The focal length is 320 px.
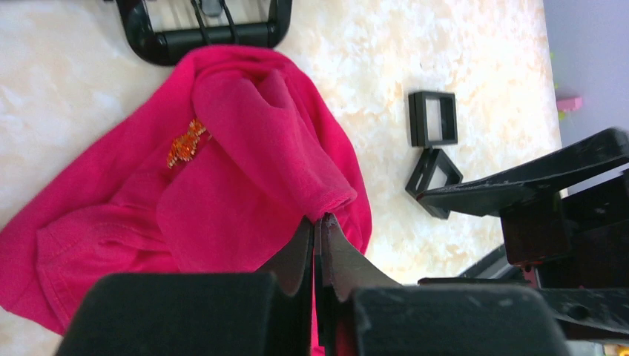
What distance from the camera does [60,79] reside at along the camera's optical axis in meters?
0.23

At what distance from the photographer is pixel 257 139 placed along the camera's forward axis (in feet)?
0.64

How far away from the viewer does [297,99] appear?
0.29m

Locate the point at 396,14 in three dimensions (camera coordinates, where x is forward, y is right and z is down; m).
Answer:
(0.399, 0.096, -0.205)

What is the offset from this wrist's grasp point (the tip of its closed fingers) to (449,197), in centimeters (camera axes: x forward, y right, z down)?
(7.6, 9.1, -0.5)

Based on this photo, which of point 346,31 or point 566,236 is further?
point 346,31

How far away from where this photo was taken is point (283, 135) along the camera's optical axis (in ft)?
0.61

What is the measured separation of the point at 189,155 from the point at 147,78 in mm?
72

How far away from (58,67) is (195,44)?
0.315ft

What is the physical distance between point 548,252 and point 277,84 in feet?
0.74

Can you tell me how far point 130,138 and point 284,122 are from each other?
0.13m

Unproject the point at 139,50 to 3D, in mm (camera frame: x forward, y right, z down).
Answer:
(236, -135, -95)

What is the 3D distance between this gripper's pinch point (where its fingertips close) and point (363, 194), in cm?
20.2

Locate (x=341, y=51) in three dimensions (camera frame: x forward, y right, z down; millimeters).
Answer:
(355, 24, -141)

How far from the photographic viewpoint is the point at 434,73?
1.433 feet

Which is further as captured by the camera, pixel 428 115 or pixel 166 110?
pixel 428 115

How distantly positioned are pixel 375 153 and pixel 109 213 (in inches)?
10.72

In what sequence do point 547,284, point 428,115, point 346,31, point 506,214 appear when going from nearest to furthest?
point 547,284 < point 506,214 < point 346,31 < point 428,115

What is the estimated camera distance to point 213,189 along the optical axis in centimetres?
23.8

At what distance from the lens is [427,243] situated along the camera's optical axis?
43.0 centimetres

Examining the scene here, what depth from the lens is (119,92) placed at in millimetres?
246

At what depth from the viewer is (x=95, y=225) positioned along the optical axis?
214 mm

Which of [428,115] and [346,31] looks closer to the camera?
[346,31]

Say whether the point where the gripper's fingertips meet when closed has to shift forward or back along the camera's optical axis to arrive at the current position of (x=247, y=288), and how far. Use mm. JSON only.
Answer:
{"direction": "back", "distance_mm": 116}

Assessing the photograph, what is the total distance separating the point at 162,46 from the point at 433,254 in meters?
0.39

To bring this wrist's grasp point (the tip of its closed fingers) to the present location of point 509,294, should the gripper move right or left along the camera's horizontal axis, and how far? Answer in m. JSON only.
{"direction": "right", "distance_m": 0.020}

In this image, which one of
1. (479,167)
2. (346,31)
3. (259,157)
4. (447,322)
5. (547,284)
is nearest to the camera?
(447,322)
